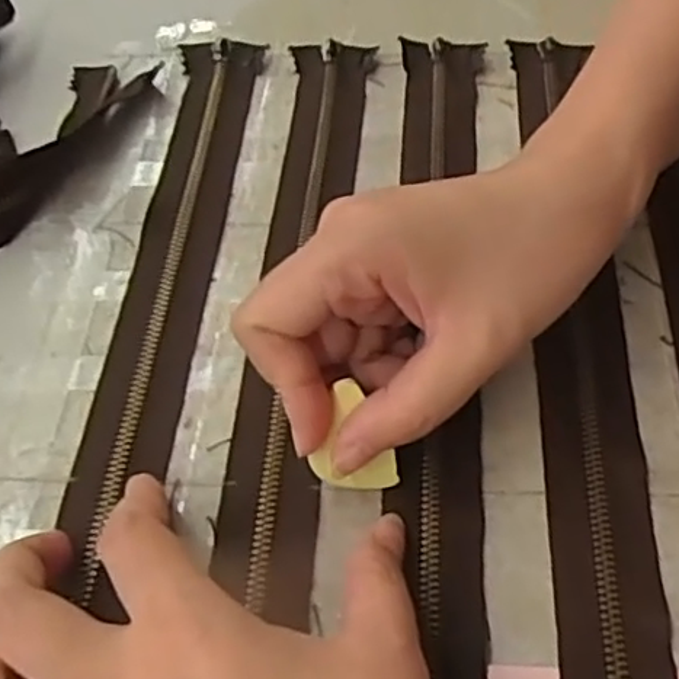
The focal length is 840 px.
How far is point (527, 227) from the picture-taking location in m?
0.25

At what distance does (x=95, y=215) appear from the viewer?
14.10 inches

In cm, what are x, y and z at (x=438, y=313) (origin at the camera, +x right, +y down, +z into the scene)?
(3.0, -0.8, 24.4)

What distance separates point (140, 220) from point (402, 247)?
157 millimetres

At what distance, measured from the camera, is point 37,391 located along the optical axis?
1.020ft

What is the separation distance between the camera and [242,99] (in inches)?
15.60

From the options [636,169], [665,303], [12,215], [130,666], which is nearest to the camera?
[130,666]

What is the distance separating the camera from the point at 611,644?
0.23 metres

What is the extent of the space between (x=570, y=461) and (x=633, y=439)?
0.90 inches

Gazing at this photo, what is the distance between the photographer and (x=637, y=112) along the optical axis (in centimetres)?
26.8

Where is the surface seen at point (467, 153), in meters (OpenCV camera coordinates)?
(0.057, -0.081, 0.362)

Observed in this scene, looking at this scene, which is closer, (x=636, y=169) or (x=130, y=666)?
(x=130, y=666)

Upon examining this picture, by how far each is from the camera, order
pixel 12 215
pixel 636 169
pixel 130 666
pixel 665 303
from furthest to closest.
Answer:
pixel 12 215
pixel 665 303
pixel 636 169
pixel 130 666

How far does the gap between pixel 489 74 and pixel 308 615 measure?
10.28 inches

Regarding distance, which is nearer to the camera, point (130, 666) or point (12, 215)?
point (130, 666)

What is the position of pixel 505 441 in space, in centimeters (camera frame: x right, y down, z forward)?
(5.6, 3.4, 27.8)

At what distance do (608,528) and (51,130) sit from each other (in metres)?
0.30

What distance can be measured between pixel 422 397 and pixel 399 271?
39 mm

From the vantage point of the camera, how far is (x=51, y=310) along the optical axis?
12.91 inches

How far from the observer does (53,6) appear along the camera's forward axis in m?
0.45

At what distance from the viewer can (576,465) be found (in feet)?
0.89
